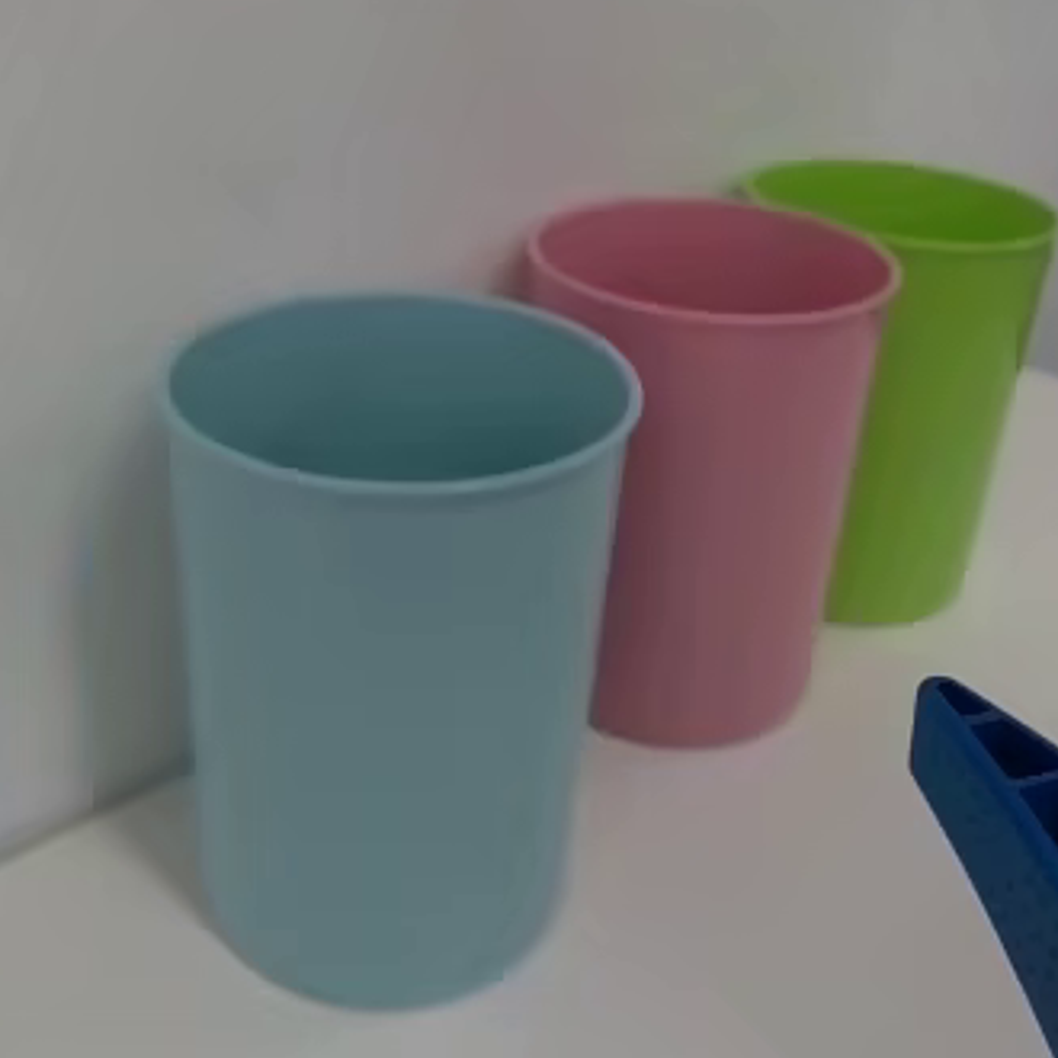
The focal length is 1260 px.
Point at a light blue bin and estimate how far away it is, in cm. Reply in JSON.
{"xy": [389, 575], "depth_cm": 37.6}
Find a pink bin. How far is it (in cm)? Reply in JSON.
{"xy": [755, 360], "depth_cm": 50.7}
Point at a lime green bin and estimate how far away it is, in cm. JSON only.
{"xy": [950, 354], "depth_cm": 62.0}
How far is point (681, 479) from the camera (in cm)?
53.5
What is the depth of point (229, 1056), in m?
0.437
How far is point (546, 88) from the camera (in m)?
0.585
